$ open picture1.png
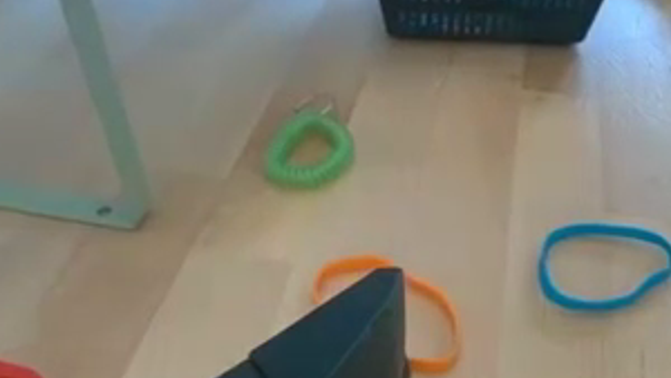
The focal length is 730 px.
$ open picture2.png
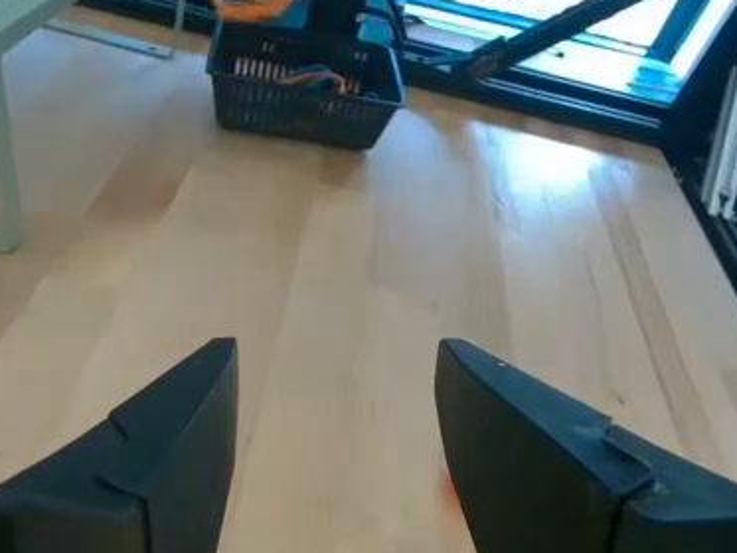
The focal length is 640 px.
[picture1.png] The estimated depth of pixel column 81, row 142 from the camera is 402 mm.
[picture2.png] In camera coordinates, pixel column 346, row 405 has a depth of 344 mm.
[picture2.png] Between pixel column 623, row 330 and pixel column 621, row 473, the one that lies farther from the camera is pixel column 623, row 330.
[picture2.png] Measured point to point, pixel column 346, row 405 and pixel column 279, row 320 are 66 mm apart.
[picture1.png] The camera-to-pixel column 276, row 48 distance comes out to 465 mm.
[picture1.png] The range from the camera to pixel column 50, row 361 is 300 mm.
